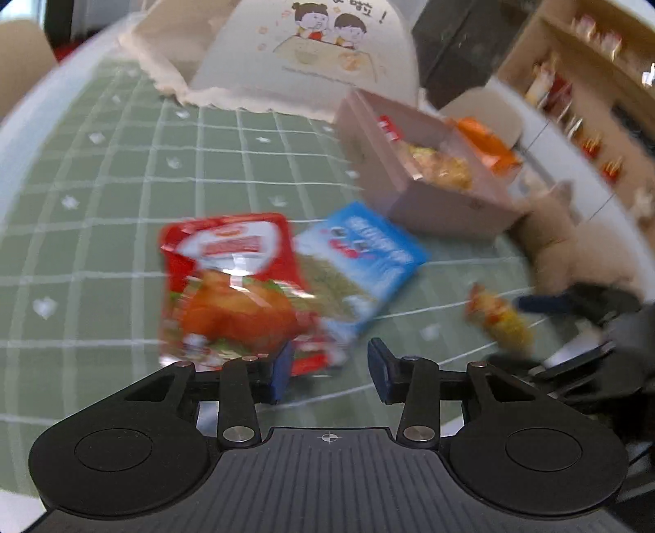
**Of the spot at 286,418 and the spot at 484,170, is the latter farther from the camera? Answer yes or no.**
Yes

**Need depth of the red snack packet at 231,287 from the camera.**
Depth: 0.173m.

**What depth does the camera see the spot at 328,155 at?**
Its depth is about 0.349m.

